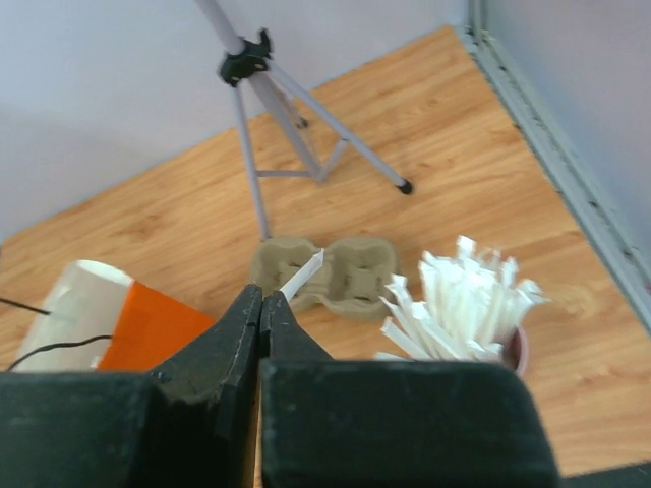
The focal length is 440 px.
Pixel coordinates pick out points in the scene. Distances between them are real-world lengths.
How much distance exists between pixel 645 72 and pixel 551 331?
0.293 meters

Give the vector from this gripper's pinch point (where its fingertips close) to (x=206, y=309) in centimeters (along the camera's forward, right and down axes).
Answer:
(57.5, -18.0, 9.4)

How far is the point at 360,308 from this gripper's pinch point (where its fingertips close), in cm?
42.5

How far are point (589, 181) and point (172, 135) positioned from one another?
72.1 cm

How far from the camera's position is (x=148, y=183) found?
89.6 cm

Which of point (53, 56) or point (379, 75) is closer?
point (53, 56)

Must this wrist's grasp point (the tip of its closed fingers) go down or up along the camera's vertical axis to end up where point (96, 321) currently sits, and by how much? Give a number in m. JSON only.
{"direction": "down", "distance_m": 0.084}

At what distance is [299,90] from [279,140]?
0.306 meters

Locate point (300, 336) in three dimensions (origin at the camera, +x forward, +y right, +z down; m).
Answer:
(0.097, -0.006, 0.020)

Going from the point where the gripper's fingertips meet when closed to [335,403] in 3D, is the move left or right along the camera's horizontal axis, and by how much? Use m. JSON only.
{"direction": "right", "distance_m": 0.022}

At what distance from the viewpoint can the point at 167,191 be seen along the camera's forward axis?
34.13 inches

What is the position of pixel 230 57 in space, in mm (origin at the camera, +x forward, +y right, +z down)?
(474, -106, -207)

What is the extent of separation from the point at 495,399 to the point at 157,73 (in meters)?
0.826

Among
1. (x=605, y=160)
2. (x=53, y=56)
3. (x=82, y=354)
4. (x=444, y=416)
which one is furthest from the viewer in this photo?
(x=53, y=56)

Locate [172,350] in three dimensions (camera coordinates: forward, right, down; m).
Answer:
(0.524, -0.190, 0.132)

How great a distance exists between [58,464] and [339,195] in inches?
27.98

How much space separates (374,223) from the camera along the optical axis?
68.9cm

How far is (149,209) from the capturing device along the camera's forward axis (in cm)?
86.3

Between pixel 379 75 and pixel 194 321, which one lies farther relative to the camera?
pixel 379 75

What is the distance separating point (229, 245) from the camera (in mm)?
762

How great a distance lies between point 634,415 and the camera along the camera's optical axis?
1.649 ft

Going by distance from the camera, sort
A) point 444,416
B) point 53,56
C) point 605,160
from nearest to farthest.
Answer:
point 444,416 < point 605,160 < point 53,56

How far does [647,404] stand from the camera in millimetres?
503

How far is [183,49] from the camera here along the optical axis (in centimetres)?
71.1

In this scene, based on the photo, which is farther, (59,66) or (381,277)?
(59,66)

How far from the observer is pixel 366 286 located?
0.618 m
